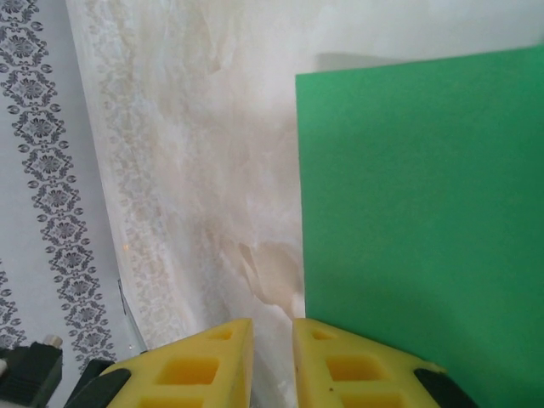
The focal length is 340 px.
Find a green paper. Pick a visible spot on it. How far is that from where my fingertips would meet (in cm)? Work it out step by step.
Where the fingertips would meet: at (274, 333), depth ≈ 9.3 cm
Green paper: at (422, 153), depth ≈ 5.8 cm
Ahead = object depth − fingertip depth = 5.8 − 9.3 = -3.5 cm
Right of the fingertips ≈ 2.5 cm
Down from the fingertips ≈ -4.5 cm
Distance = √(ahead² + right² + down²) = √((-3.5)² + 2.5² + (-4.5)²) = 6.2 cm
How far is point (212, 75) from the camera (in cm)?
12.1
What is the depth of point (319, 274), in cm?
9.0
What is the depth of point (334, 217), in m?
0.080
